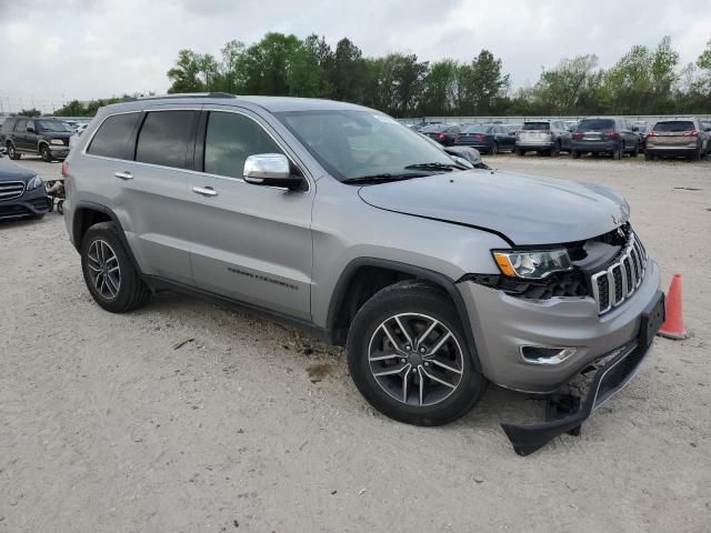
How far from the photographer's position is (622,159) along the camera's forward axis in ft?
75.3

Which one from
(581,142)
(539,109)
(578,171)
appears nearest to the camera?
(578,171)

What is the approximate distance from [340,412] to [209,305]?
2.26 metres

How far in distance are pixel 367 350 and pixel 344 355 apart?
99cm

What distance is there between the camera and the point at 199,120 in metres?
4.18

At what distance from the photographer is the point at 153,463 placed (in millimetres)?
2953

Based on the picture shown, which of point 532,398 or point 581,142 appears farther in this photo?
point 581,142

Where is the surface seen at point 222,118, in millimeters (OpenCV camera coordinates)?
(-922, -1030, 4047)

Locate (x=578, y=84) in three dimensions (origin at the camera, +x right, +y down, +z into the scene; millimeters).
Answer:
(30353, -24751, 79375)

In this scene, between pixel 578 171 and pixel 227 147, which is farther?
pixel 578 171

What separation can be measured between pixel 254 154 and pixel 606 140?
2166 cm

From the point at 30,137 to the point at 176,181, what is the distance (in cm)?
2076

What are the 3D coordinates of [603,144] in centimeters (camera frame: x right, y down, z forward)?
(954, -468, 2239)

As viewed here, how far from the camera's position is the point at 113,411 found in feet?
11.3

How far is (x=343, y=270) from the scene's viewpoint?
10.8 feet

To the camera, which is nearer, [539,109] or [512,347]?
[512,347]

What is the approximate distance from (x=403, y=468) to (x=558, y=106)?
8069 centimetres

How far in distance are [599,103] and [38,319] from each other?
7657 centimetres

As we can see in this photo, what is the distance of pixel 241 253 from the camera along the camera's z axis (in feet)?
12.6

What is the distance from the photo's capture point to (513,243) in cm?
279

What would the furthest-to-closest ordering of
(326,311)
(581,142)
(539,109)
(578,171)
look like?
(539,109) > (581,142) > (578,171) > (326,311)

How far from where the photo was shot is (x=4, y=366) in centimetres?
407

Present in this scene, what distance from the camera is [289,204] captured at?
139 inches
